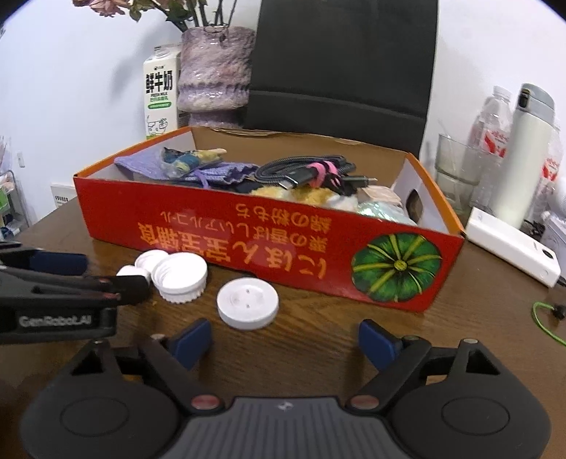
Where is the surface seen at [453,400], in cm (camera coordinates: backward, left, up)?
(-4.5, -4.1, -3.9)

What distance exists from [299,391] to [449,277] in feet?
0.591

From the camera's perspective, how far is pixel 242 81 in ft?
1.261

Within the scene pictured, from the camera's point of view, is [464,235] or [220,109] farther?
[220,109]

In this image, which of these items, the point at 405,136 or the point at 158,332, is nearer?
the point at 158,332

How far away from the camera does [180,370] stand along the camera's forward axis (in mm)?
65

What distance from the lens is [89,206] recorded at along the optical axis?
0.210 metres

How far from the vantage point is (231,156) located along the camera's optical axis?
1.316 ft

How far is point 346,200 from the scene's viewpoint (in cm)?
20.4

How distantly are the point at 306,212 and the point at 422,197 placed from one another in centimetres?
14.8

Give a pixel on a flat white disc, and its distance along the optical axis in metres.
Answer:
(247, 303), 0.169 metres

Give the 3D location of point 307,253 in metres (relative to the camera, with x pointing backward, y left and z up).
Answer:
(-0.175, -0.016, -0.016)

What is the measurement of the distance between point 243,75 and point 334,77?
14.8 centimetres

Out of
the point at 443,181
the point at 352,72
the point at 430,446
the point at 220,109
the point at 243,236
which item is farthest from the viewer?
the point at 220,109

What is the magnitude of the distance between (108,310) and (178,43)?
50.9 centimetres

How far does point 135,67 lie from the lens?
509 millimetres

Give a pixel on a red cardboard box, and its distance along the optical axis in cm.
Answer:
[249,240], 18.0 cm

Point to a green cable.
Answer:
(543, 327)

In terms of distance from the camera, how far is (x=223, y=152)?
26.4 cm

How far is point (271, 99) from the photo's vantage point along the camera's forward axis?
0.363m
